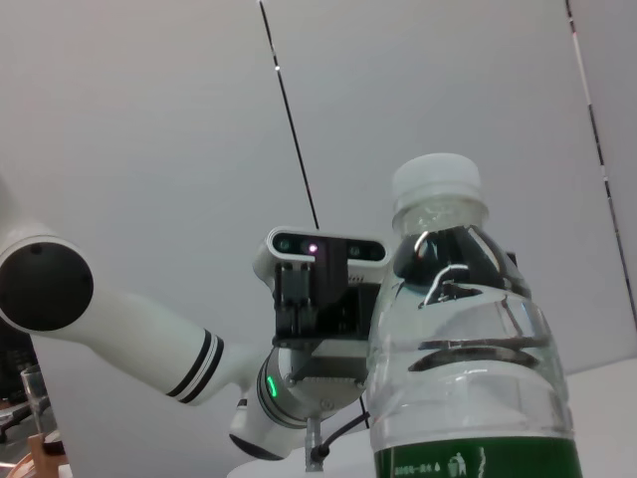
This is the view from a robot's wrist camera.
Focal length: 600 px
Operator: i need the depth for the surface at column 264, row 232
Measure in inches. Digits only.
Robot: 31.7
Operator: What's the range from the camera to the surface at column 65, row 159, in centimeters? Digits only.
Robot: 77.9
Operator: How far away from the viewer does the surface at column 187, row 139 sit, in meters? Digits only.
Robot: 0.793
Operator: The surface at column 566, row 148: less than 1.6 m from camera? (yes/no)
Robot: yes
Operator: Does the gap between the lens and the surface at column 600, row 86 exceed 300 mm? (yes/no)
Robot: yes
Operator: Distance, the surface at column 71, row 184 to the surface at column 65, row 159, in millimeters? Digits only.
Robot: 32
